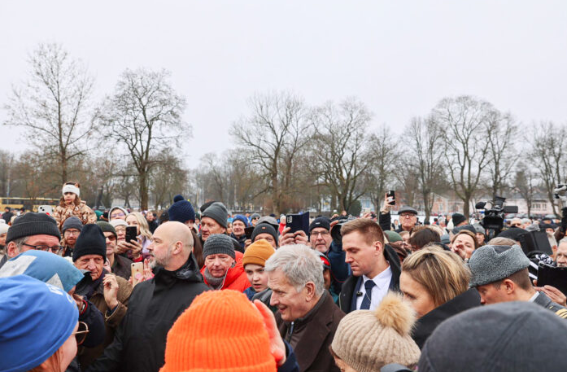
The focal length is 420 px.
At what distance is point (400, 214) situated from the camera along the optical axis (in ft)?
27.6

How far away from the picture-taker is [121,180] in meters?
29.8

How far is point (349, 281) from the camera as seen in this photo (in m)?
3.78

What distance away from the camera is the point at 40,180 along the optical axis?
1962 cm

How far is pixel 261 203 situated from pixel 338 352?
39240 millimetres

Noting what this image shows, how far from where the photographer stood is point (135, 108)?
28459mm

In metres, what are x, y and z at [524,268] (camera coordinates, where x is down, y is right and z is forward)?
(0.58, 1.70, 2.92)

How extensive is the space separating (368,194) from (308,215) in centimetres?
3863

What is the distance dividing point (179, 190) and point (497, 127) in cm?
3473

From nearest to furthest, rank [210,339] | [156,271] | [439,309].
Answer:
[210,339]
[439,309]
[156,271]

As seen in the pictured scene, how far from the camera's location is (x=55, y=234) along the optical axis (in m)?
3.72

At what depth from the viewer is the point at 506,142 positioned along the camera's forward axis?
142 feet

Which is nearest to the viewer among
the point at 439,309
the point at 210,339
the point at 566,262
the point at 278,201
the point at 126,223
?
the point at 210,339

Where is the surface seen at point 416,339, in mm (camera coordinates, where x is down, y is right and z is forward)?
(938, 813, 2516)

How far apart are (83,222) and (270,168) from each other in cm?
3211

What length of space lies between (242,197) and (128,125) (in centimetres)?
1554

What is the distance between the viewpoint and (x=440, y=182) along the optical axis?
44362mm

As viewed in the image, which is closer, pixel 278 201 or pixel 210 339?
pixel 210 339

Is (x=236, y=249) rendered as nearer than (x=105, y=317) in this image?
No

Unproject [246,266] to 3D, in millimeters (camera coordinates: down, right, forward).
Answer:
(825, -383, 4242)

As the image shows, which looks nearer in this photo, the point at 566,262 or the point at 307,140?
the point at 566,262

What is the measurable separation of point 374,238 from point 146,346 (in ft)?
6.67

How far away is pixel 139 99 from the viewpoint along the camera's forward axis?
28.7 metres
